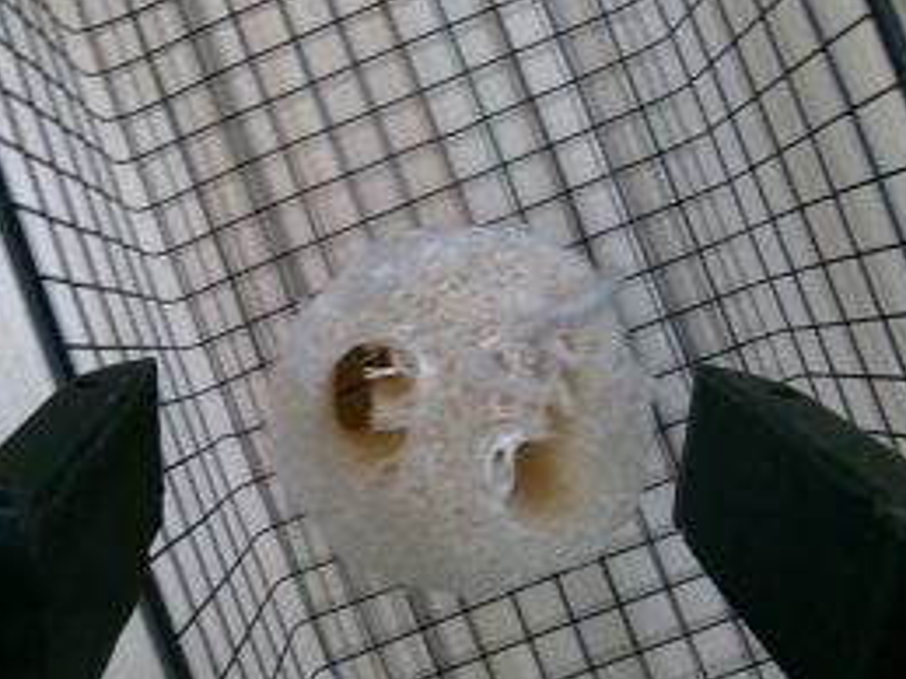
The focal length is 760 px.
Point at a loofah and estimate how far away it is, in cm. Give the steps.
Position in the image: (463, 407)
Edges: (273, 469), (635, 358)
Apparent size = √((635 − 273)² + (469 − 358)²) = 379 px
Real size ≈ 5.9 cm
Distance = focal length × real size / apparent size = 760 × 5.9 / 379 = 11.8 cm
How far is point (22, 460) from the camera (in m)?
0.07
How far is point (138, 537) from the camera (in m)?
0.09
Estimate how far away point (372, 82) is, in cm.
20.2
